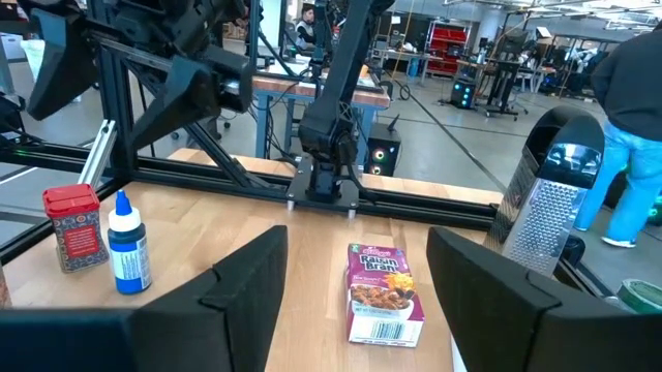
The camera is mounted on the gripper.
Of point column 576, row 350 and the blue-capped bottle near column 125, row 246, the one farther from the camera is the blue-capped bottle near column 125, row 246.
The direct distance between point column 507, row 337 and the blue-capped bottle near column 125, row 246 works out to 14.5 inches.
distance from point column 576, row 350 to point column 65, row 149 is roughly 31.5 inches
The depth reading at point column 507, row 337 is 2.6 inches.
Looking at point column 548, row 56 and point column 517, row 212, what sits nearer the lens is point column 517, row 212.
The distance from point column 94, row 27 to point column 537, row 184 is 17.7 inches.
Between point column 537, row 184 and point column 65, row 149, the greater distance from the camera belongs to point column 65, row 149.
